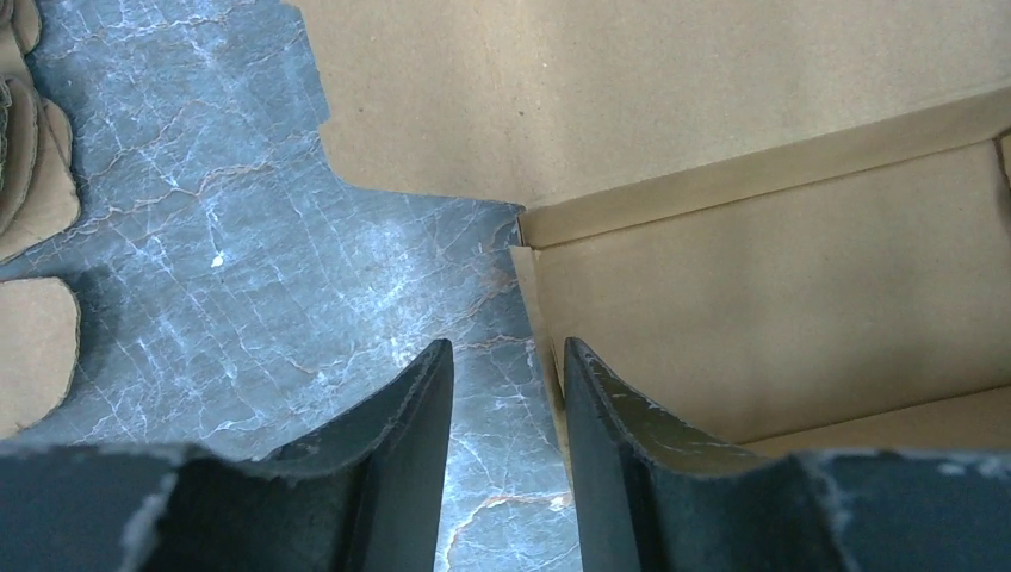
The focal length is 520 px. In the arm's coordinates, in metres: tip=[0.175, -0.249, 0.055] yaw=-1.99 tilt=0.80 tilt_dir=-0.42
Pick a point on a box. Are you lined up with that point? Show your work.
Box: at (742, 149)
Going straight down, the gripper lands at: (508, 325)
Error right in the picture ≈ 0.083 m
Error up in the picture ≈ 0.063 m
Picture right, in the arm's axes = (cos(yaw), sin(yaw)) = (cos(-1.99), sin(-1.99)) = (-0.407, -0.913)
Picture up, in the arm's axes = (-sin(yaw), cos(yaw)) = (0.913, -0.407)
Move = error right × picture right + error up × picture up = 0.083 × (-0.407, -0.913) + 0.063 × (0.913, -0.407) = (0.024, -0.101) m
Goal = tip + move = (0.175, -0.249) + (0.024, -0.101) = (0.199, -0.350) m
Distance to move = √(0.024² + (-0.101)²) = 0.104 m
Lined up (within 0.02 m)? 0.104 ≥ 0.02, so no
